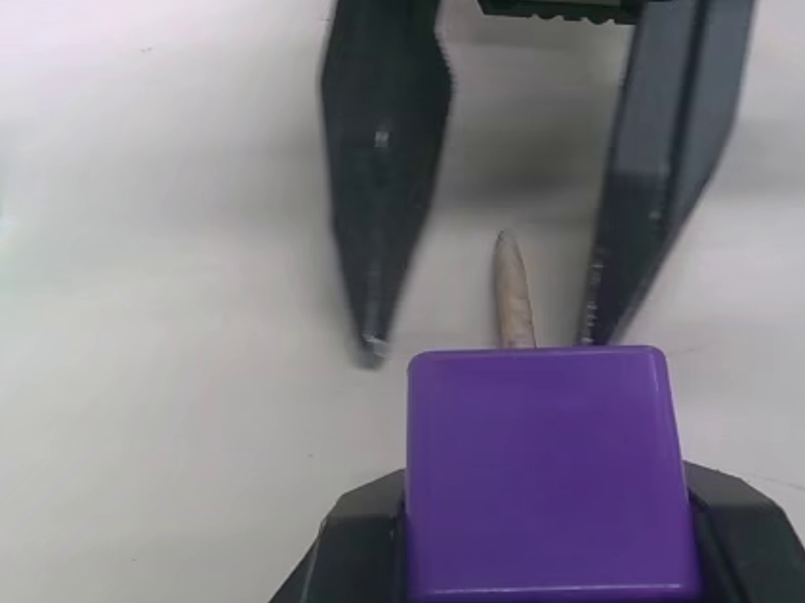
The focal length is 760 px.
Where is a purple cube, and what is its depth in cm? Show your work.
Position in the image: (550, 476)
Edge pixels: (407, 511), (689, 508)
Apparent span = √((689 - 407)² + (511 - 508)²) = 282 px
Real span ≈ 2.8 cm
Depth = focal length · real span / apparent span = 760 · 2.8 / 282 = 7.5 cm
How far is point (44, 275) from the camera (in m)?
0.130
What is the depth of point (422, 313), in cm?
12.0
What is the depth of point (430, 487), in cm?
7.7
